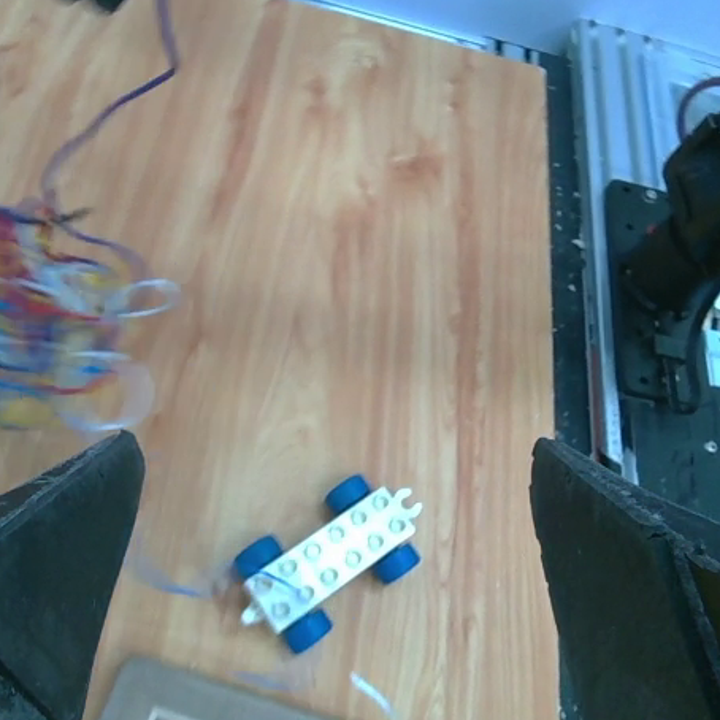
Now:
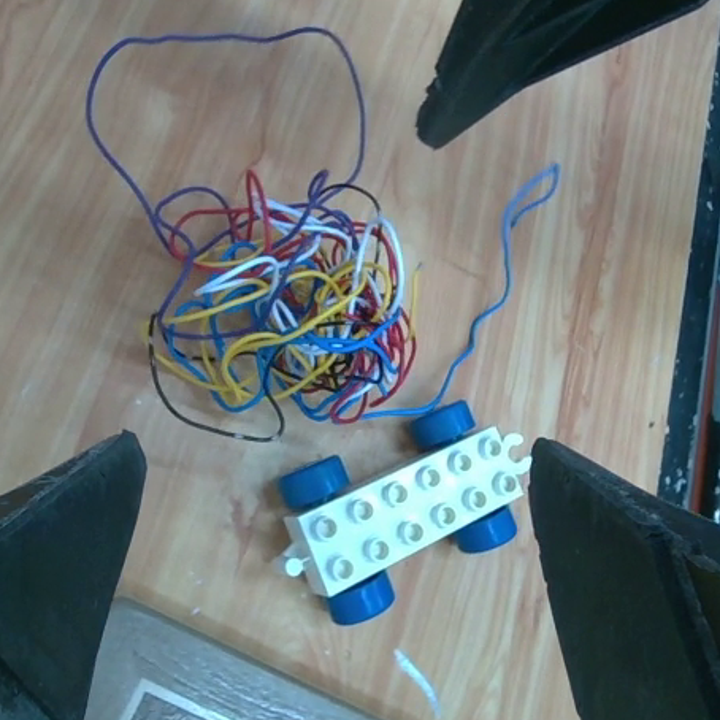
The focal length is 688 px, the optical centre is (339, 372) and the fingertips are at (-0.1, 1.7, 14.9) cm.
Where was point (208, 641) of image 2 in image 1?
[207, 683]
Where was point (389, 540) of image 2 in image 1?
[314, 584]
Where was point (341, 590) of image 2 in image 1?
[286, 626]
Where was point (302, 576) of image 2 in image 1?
[260, 623]
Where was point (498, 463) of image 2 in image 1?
[390, 512]
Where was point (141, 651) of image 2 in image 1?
[153, 691]
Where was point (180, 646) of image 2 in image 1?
[184, 687]
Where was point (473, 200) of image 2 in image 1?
[361, 333]
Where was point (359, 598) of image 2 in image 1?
[307, 633]
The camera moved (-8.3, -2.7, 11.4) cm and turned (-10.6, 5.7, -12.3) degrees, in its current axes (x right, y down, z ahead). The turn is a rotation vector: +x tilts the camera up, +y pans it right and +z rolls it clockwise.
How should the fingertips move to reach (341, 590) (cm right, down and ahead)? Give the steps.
In image 1: (286, 626)
Lens distortion: small
With the camera's turn undone = (286, 626) rotated by (10.6, -5.7, 12.3) degrees = (183, 469)
Shift in x = 183 − 341 = -158 px
Pixels from centre = 183 − 339 = -156 px
Depth = (focal length × move right − pixels from centre × move ahead) / shift = (688 × (-8.3) − (-156) × 11.4) / (-158) = (-5710.4 − (-1778.4)) / (-158) = -3932 / (-158) = 24.9 cm
Right of the camera = (x − centre x) × depth / focal length = (341 − 339) × 24.9 / 688 = 0.1 cm
Down from the camera = (y − centre y) × depth / focal length = (590 − 372) × 24.9 / 688 = 7.9 cm
From the fingertips = (right, down, depth) − fingertips = (0.1, 7.9, 24.9) − (-0.1, 1.7, 14.9) = (0.2, 6.2, 10.0) cm
Between the fingers? no
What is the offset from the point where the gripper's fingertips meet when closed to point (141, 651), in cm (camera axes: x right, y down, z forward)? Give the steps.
In image 1: (153, 691)
Lens distortion: small
With the camera's turn undone = (153, 691) rotated by (10.6, -5.7, 12.3) degrees = (42, 505)
Shift in y = 505 − 651 = -146 px
Pixels from centre = 505 − 372 = 133 px
Depth = (focal length × move down − pixels from centre × move ahead) / shift = (688 × (-2.7) − 133 × 11.4) / (-146) = (-1857.6 − 1516.2) / (-146) = -3373.8 / (-146) = 23.1 cm
Right of the camera = (x − centre x) × depth / focal length = (141 − 339) × 23.1 / 688 = -6.6 cm
Down from the camera = (y − centre y) × depth / focal length = (651 − 372) × 23.1 / 688 = 9.4 cm
From the fingertips = (right, down, depth) − fingertips = (-6.6, 9.4, 23.1) − (-0.1, 1.7, 14.9) = (-6.5, 7.7, 8.2) cm
Between the fingers? no
